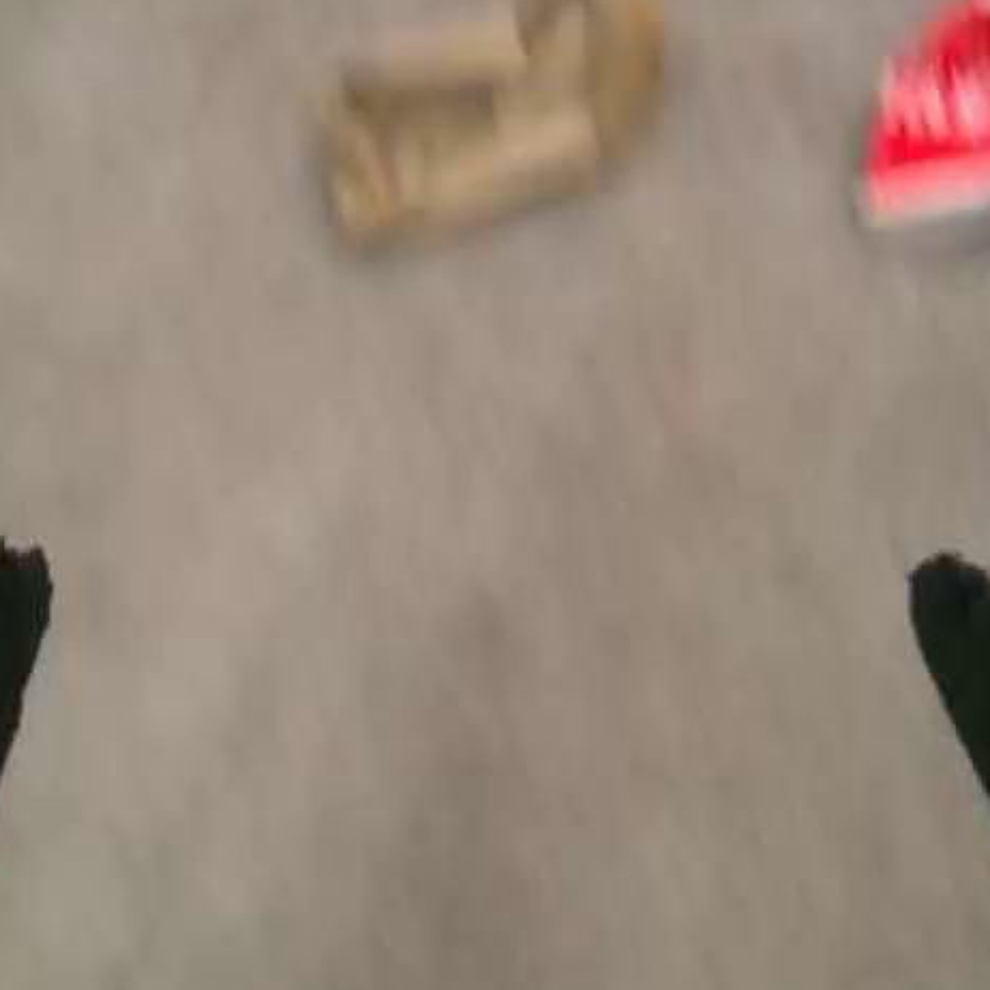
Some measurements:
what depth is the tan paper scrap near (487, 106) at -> 506 millimeters
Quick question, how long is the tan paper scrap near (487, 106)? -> 183 millimeters
